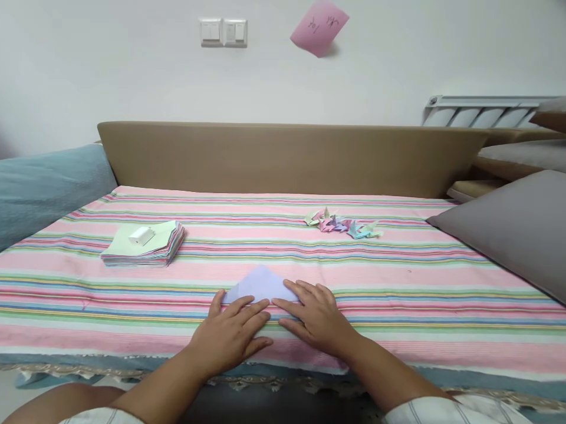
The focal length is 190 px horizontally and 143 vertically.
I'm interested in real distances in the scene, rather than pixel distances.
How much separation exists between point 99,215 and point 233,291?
59.8cm

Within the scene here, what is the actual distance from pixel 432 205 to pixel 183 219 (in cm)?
97.9

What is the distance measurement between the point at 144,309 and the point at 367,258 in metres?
0.49

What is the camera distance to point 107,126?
2.120 ft

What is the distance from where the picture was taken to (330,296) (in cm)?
36.3

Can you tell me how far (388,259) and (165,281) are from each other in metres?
0.51

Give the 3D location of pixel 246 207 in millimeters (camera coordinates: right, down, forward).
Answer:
(-142, -24, 710)

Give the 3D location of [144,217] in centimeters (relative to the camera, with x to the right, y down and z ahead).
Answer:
(-47.5, 2.6, 57.7)

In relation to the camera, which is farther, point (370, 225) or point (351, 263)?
point (370, 225)

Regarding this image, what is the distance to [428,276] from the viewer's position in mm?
462

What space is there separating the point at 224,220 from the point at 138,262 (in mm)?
285

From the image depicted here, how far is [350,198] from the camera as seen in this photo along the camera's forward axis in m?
0.93

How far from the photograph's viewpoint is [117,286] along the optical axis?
0.33 metres

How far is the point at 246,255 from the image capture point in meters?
0.46

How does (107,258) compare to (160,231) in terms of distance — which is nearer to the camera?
(107,258)

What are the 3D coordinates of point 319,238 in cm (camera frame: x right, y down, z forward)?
(10.2, 10.5, 57.6)

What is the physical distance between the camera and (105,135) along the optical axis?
26.11 inches

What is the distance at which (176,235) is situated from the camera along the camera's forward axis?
1.427 ft

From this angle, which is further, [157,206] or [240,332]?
[157,206]

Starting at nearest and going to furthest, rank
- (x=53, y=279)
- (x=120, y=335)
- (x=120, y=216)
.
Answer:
(x=120, y=335) → (x=53, y=279) → (x=120, y=216)

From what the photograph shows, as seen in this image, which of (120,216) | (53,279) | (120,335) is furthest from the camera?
(120,216)

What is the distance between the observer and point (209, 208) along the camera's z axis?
0.66 metres

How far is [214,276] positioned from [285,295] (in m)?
0.15
